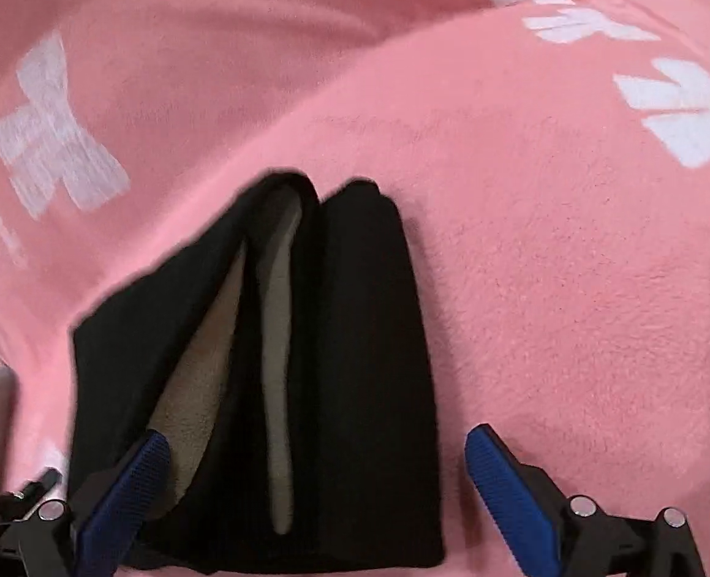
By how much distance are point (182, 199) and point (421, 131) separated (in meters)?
0.315

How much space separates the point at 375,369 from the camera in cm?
13.1

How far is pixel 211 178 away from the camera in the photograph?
0.398 meters

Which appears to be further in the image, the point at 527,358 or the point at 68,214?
the point at 68,214

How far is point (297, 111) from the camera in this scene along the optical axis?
34.9 centimetres

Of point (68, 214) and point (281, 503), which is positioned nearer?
point (281, 503)

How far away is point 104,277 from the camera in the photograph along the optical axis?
479mm

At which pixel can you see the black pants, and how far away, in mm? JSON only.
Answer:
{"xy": [366, 351], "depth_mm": 133}

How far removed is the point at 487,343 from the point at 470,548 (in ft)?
0.257

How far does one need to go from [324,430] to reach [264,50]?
14.87 inches

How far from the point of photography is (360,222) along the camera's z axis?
0.171 metres

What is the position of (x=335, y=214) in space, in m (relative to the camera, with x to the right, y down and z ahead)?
(-0.009, -0.036, 0.183)

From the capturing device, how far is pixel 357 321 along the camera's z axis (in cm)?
14.1

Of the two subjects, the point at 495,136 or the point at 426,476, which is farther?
the point at 495,136

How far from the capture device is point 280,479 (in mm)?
121

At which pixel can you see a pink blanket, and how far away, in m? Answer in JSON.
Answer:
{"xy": [562, 290], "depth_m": 0.134}

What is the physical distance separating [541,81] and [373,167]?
12.9cm

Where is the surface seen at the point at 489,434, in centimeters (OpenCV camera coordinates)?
(4.2, 4.3, 10.3)

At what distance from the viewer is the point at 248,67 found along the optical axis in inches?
13.54
